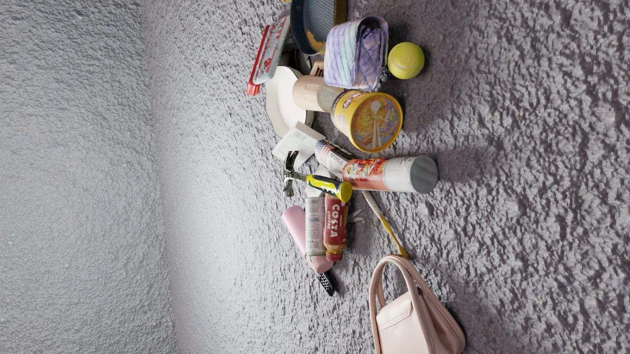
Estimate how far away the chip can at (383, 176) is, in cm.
90.2
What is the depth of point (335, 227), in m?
1.046
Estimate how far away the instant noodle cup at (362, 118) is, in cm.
91.1
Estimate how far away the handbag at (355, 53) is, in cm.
90.3
